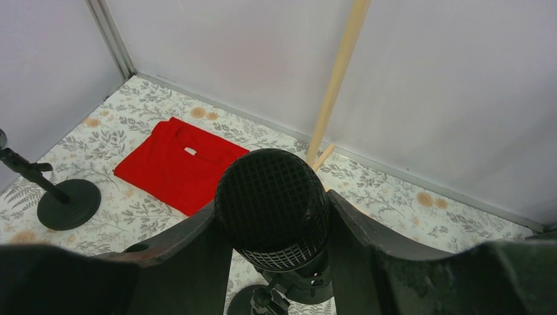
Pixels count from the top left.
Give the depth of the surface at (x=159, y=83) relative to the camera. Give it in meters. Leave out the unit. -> 0.801
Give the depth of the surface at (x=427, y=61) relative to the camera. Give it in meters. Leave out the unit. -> 0.483
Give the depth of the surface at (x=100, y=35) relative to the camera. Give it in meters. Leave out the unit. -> 0.710
